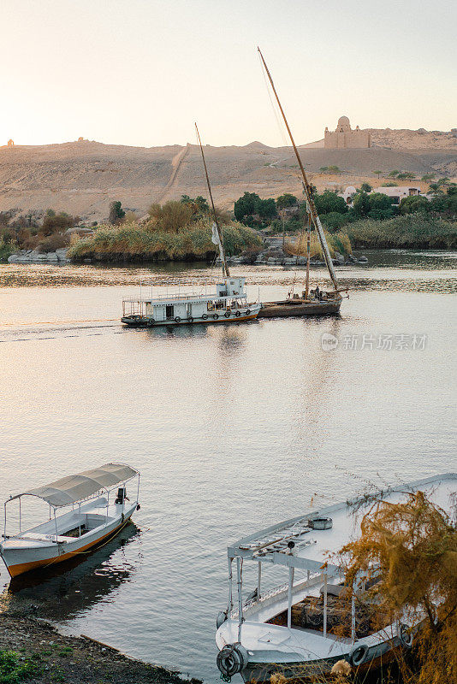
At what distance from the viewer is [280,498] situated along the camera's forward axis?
26344 millimetres

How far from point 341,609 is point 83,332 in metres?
48.8

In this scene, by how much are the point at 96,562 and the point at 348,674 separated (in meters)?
9.91

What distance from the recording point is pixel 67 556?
2147 cm

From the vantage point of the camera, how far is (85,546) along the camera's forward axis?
21969 mm

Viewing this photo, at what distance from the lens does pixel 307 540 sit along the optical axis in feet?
53.2

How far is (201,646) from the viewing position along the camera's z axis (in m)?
17.9

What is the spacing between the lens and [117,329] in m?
63.8

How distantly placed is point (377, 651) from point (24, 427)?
23.4 m

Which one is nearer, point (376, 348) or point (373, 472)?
point (373, 472)

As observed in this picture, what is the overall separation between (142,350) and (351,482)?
29.0 metres

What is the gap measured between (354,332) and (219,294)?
13.0m

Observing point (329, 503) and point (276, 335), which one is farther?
point (276, 335)

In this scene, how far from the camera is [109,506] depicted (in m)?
24.5

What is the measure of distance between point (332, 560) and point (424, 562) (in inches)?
126

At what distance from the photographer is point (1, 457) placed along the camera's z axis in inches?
1203

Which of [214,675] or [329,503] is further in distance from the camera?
[329,503]

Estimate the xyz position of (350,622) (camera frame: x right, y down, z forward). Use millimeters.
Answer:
(2288, 5273, 15156)

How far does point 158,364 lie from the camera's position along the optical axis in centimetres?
5000

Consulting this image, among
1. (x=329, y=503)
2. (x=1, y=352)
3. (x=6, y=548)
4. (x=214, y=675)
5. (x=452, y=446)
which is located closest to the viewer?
(x=214, y=675)

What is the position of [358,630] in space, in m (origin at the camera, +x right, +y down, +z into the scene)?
(2.43, 5.40, 15.12)

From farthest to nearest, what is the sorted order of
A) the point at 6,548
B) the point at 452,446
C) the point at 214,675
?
the point at 452,446 → the point at 6,548 → the point at 214,675

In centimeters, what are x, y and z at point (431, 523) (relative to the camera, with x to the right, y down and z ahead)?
(323, 289, 1284)
